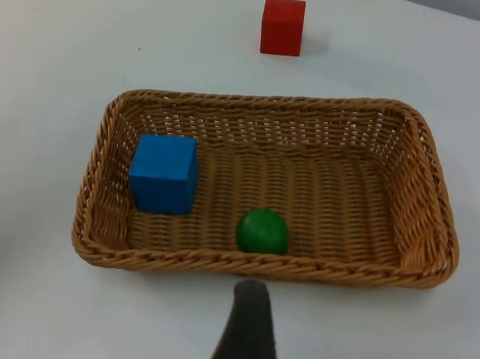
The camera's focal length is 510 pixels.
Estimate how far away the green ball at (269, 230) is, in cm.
41.0
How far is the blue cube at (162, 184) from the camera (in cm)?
45.7
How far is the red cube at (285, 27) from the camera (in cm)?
61.2
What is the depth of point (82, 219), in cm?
41.0
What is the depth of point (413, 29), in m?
0.674
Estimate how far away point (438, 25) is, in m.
0.680
